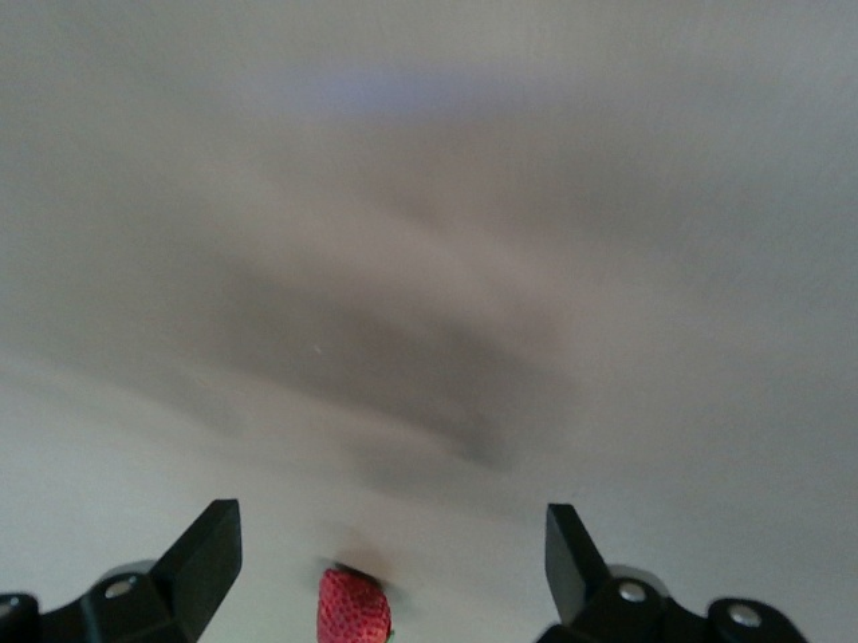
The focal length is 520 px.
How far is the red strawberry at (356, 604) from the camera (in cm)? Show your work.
Actual size ≈ 2.9 cm
Endpoints: (318, 604), (388, 604)
Apparent size = 388 - 318 = 70 px
Depth = focal length × actual size / apparent size = 520 × 2.9 / 70 = 21.5 cm
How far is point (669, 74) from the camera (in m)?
0.111
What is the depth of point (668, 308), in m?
0.138
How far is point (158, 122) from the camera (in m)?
0.136
